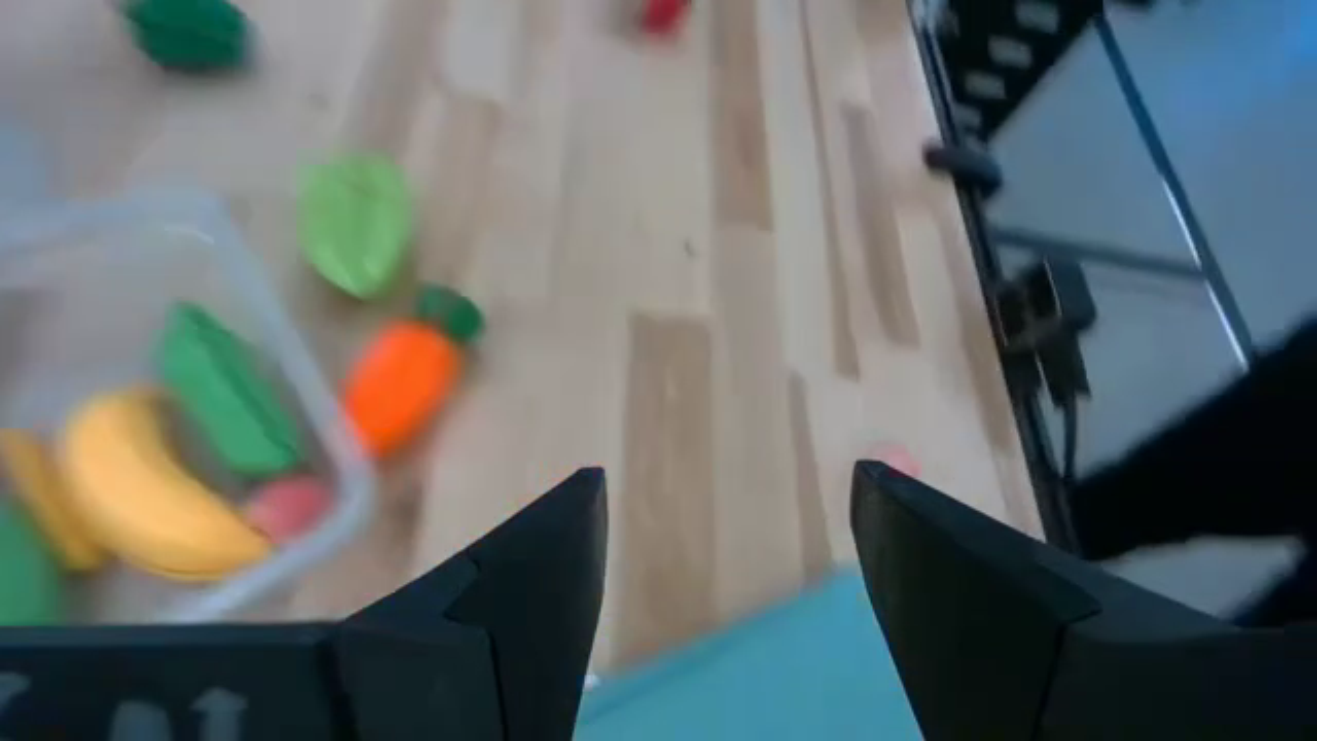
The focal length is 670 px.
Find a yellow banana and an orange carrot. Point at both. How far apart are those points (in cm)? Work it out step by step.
Yellow banana: pixel (161, 521), depth ~ 23.9 cm
Orange carrot: pixel (404, 377), depth ~ 28.4 cm
Offset in the image plane ~ 8.9 cm
Depth offset = 28.4 - 23.9 = 4.5 cm
Distance = sqrt(offset in the image plane**2 + depth offset**2) = sqrt(8.9**2 + 4.5**2) = 10.0 cm
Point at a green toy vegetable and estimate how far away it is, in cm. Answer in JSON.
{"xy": [202, 359], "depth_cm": 27.3}
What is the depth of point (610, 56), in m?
0.460
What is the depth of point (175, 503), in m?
0.244
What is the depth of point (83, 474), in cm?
24.0
